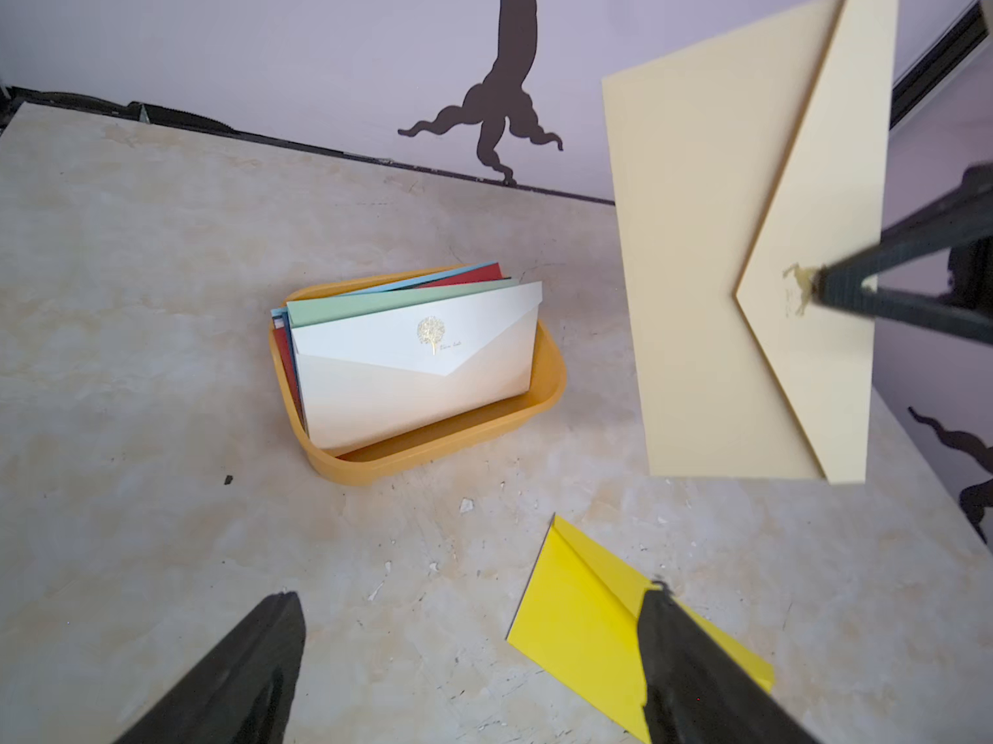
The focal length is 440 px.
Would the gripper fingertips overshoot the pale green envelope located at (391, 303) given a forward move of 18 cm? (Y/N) N
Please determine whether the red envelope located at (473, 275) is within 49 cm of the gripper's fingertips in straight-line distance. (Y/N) Y
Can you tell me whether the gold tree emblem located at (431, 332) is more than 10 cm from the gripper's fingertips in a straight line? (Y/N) Y
